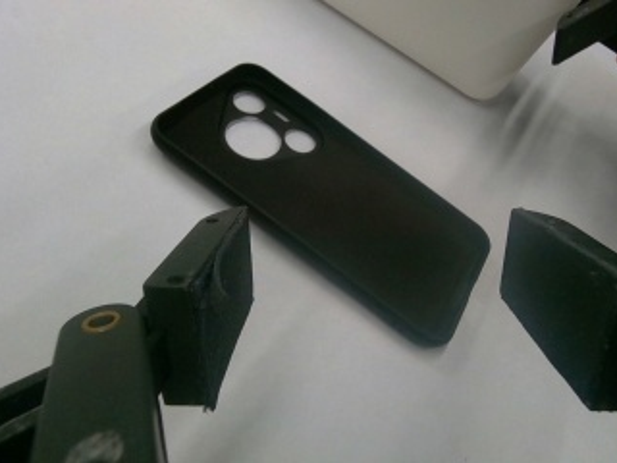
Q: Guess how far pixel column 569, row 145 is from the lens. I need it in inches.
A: 11.7 inches or so.
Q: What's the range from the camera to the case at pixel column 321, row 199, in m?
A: 0.206 meters or so.
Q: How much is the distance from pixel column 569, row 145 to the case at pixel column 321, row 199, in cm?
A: Somewhere around 21.3 centimeters.
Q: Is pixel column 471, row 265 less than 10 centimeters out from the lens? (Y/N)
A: N
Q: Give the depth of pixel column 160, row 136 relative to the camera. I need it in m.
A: Maybe 0.190 meters.
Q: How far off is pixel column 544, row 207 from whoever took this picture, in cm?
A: The camera is 25.1 centimeters from pixel column 544, row 207.
